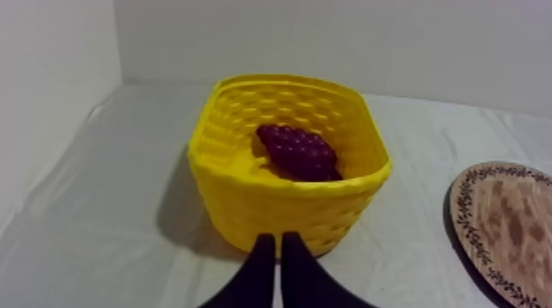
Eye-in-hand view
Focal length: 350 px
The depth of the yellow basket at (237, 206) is 29.7 cm.
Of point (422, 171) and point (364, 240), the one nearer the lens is point (364, 240).
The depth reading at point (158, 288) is 30.6 cm.
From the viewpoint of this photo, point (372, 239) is 36.5 cm away.
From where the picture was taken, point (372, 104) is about 64.2 cm away.
